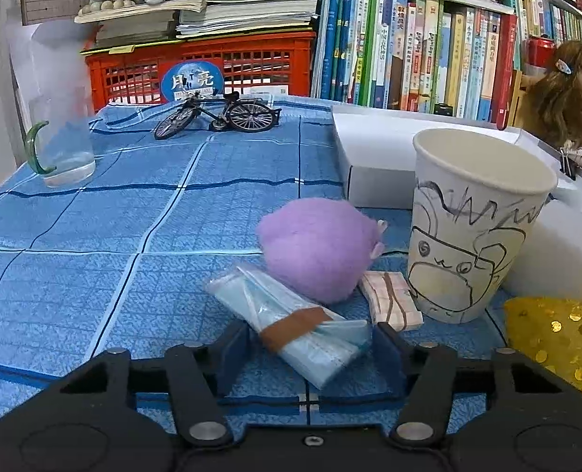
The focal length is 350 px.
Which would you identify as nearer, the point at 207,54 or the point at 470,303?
the point at 470,303

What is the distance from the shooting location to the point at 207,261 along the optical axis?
0.717 feet

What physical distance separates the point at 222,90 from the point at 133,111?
152 mm

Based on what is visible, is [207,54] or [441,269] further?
[207,54]

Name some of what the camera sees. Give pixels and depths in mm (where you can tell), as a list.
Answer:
- wrapped blue mask pack (290, 326): 140 mm
- white box (382, 154): 373 mm
- small striped packet (390, 300): 178 mm
- white foam block (562, 253): 152 mm
- doodled paper cup (472, 225): 141 mm
- glass vase (63, 135)

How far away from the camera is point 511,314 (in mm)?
151

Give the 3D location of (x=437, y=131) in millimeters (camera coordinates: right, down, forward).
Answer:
(80, -58, 177)

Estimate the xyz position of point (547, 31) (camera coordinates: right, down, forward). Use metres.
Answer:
(0.508, -0.423, 0.483)

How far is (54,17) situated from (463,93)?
0.721 metres

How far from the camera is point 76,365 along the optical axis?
0.146 meters

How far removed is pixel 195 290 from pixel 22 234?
191 mm

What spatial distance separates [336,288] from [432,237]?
5.5 centimetres

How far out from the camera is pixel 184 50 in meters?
0.480

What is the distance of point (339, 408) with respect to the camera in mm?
136

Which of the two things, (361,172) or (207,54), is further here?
(207,54)

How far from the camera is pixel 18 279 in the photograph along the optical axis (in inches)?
7.71

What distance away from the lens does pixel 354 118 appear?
0.451m

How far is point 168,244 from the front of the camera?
234 millimetres
